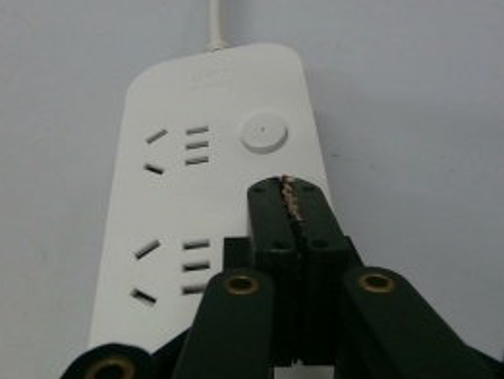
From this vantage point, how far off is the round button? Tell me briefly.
0.13 metres.
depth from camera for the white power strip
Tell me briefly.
0.14 metres.
